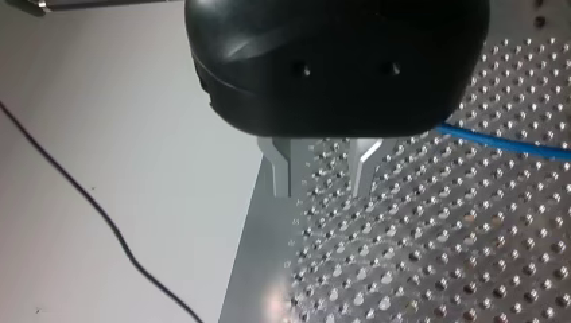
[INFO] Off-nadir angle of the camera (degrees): 36
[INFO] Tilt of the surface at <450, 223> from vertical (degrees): 90
